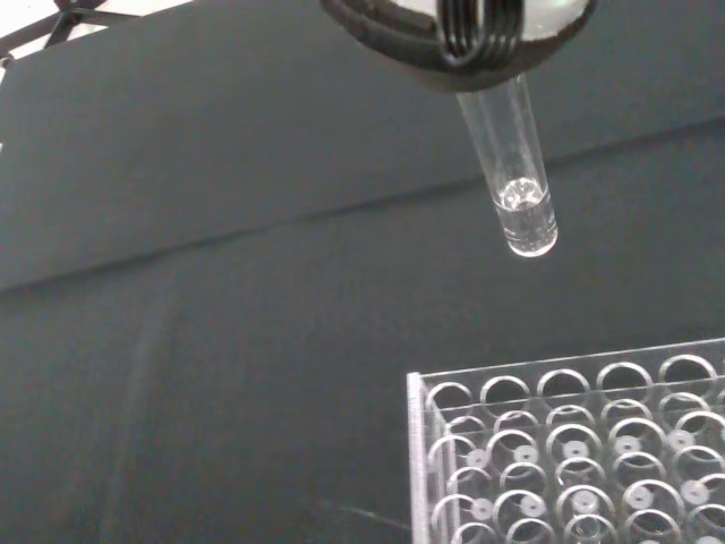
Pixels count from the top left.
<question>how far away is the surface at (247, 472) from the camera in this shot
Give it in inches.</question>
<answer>about 15.5 inches</answer>
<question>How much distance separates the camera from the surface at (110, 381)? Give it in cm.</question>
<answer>about 46.4 centimetres</answer>
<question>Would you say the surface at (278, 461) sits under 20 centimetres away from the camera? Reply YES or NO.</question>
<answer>NO</answer>
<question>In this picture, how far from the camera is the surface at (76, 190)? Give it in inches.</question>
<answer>about 23.6 inches</answer>
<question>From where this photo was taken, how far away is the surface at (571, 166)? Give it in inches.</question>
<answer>about 17.6 inches</answer>
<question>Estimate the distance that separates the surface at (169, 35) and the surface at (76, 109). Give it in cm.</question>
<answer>about 11.8 centimetres</answer>
